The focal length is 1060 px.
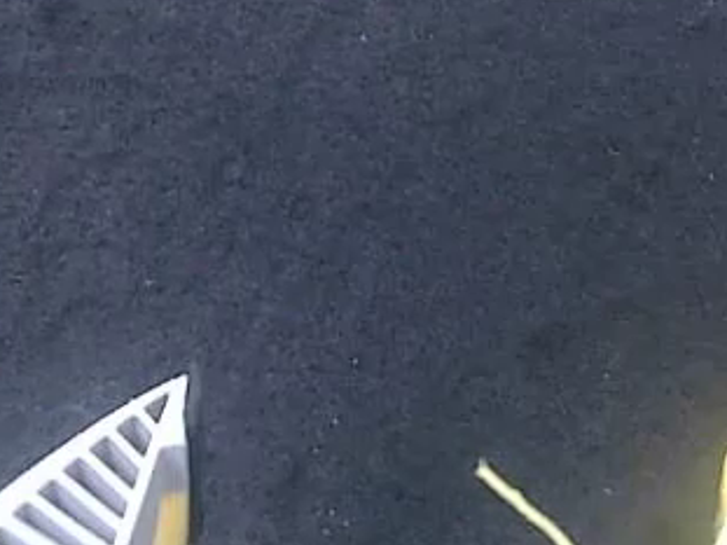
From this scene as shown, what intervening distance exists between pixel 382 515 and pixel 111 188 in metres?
0.083

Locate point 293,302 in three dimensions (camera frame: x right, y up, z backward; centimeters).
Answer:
(-1.4, -0.6, -20.6)

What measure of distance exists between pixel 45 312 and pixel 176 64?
0.061 m

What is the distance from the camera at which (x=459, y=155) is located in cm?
22.4

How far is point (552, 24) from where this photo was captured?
0.240 meters

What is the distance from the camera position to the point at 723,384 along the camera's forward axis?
210 millimetres

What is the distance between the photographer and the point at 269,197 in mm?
214

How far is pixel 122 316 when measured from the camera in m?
0.200

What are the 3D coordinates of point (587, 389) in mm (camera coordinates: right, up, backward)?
(43, -22, -206)

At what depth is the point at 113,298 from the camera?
201 mm

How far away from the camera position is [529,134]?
0.228 meters

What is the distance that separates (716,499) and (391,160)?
0.090 metres

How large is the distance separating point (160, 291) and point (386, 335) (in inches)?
1.75

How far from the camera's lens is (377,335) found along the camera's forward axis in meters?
0.205

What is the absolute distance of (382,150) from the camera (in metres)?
0.222

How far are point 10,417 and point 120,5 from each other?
0.303 ft

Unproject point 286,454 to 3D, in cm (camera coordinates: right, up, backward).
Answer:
(-1.4, -3.3, -19.2)

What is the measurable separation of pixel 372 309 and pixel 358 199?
0.024 meters
